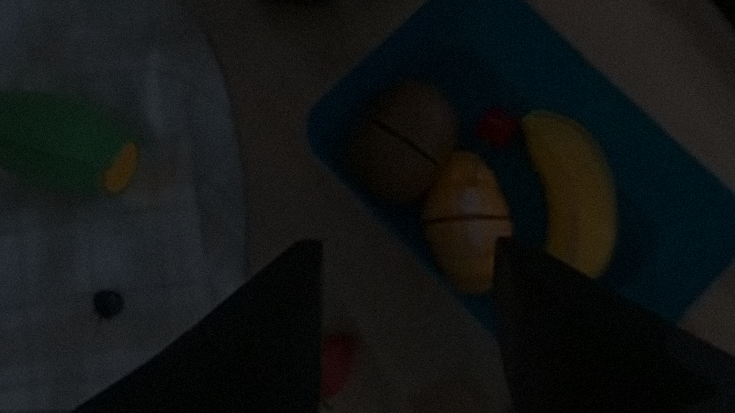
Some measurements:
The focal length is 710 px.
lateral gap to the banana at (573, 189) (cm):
right: 10
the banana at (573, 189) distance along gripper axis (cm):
23
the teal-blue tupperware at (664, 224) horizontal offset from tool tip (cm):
right: 16
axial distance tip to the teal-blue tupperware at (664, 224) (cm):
25
